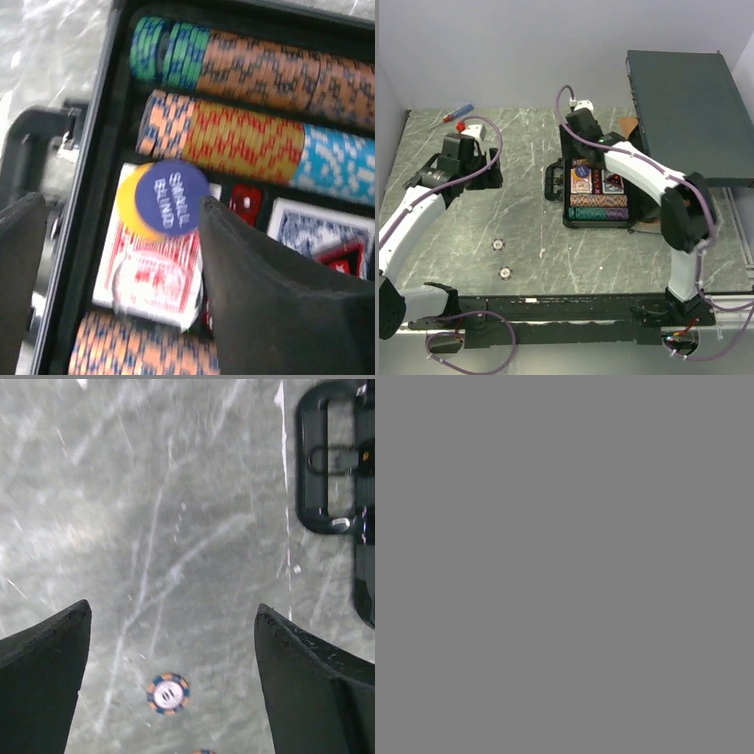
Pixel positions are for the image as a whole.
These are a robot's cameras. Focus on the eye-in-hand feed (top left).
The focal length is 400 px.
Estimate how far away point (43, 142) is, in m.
0.276
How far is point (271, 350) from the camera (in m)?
0.069
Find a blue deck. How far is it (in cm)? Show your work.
Pixel: (318, 226)
Edges: (269, 224), (371, 249)
Apparent size = √((371 − 269)² + (249 − 224)²) = 105 px
Physical size ≈ 6.4 cm
Depth = focal length × physical size / apparent size = 400 × 6.4 / 105 = 24.4 cm
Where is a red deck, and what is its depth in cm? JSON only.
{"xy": [131, 249], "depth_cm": 25.6}
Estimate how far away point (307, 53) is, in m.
0.238
